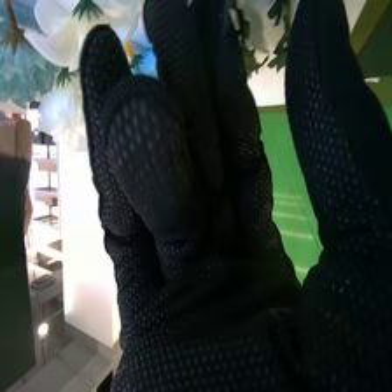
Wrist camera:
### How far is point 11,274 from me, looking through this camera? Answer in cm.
60.1 cm.

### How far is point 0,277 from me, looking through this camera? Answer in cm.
58.0 cm.

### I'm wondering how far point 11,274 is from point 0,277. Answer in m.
0.023 m.

